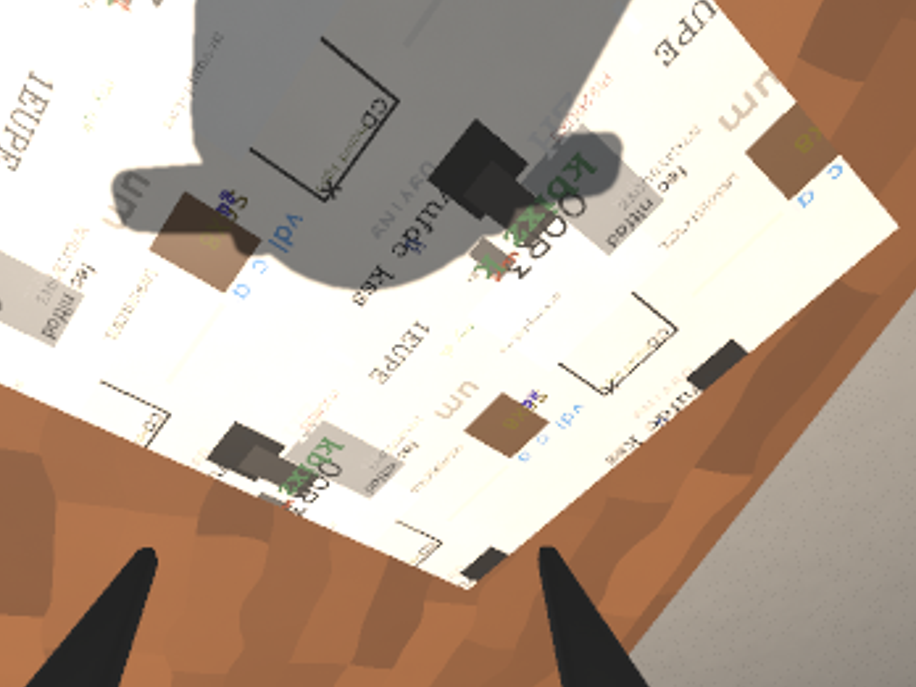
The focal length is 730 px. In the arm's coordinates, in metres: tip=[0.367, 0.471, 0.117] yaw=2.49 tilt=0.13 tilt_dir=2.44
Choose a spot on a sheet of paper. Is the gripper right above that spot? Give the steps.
Sheet of paper: pixel (240, 96)
Where the gripper would land: (316, 261)
Gap right in the image ~ -0.015 m
Gap up in the image ~ 0.048 m
Image right, in the arm's axes = (cos(yaw), sin(yaw)) = (cos(2.49), sin(2.49)) = (-0.795, 0.606)
Image up, in the arm's axes = (-sin(yaw), cos(yaw)) = (-0.606, -0.795)
Move = gap right * image right + gap up * image up = -0.015 * (-0.795, 0.606) + 0.048 * (-0.606, -0.795) = (-0.017, -0.047) m
New position = tip + move = (0.367, 0.471) + (-0.017, -0.047) = (0.350, 0.424) m
Length of the move = sqrt((-0.017)**2 + (-0.047)**2) = 0.050 m
Lined up (within 0.02 m)? 0.050 >= 0.02, so no
